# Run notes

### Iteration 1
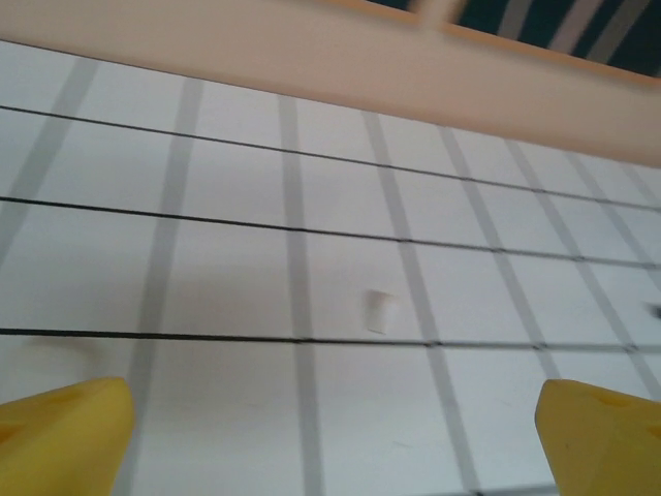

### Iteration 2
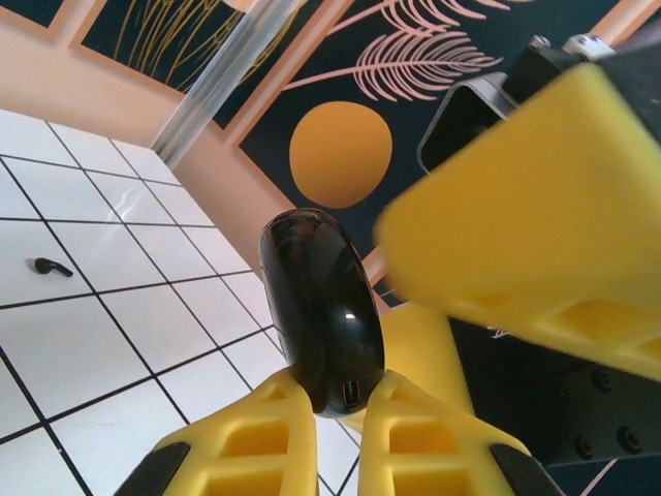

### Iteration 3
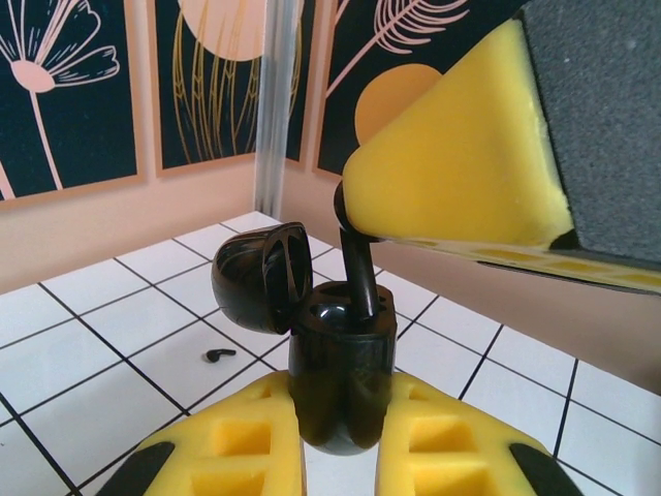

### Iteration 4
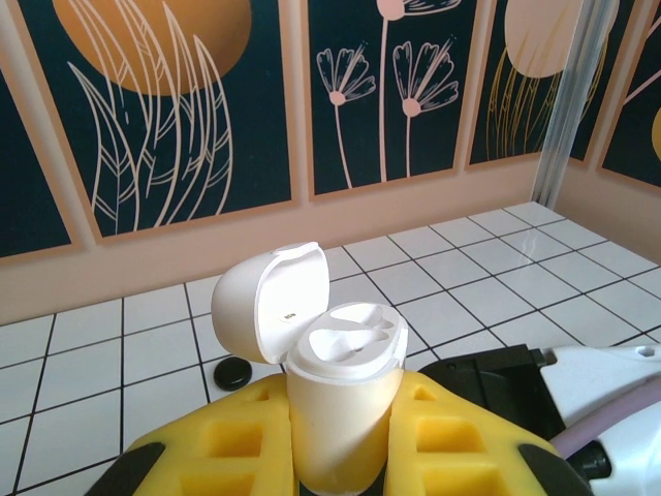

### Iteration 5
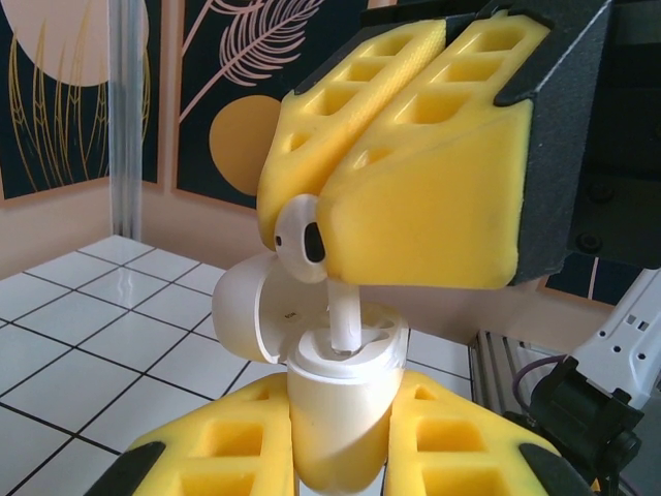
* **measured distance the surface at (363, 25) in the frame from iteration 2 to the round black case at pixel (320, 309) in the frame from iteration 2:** 69.0 centimetres.

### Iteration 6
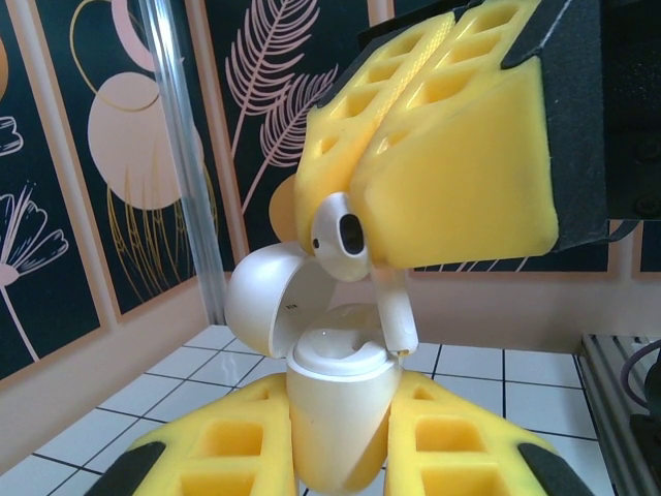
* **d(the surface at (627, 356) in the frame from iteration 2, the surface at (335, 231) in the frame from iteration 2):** 5.5 centimetres.
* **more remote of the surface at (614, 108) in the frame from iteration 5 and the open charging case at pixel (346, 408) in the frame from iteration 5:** The surface at (614, 108) in the frame from iteration 5.
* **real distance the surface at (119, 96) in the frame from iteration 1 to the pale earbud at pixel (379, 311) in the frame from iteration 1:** 31.1 centimetres.
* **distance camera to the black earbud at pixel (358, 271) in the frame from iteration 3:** 8.0 centimetres.
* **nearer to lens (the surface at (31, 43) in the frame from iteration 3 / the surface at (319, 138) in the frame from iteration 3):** The surface at (31, 43) in the frame from iteration 3.
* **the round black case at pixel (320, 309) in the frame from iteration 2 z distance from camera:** 7.6 centimetres.
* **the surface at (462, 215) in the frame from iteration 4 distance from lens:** 91.6 centimetres.
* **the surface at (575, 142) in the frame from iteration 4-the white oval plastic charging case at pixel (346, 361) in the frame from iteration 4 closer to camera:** The white oval plastic charging case at pixel (346, 361) in the frame from iteration 4.
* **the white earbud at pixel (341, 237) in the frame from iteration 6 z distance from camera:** 6.6 centimetres.
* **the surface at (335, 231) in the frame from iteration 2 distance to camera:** 8.8 centimetres.
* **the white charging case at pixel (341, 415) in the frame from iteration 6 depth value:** 7.1 centimetres.
